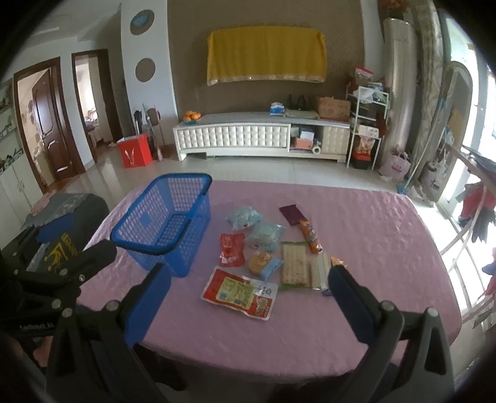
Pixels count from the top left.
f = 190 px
width check, the red pouch at (231, 256) vs 10 cm: is it wider
Answer yes or no. no
